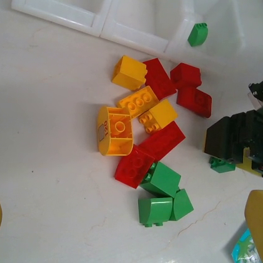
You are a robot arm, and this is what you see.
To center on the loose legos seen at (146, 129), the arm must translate right.
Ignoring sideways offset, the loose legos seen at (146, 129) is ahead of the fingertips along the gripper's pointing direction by 238 millimetres.
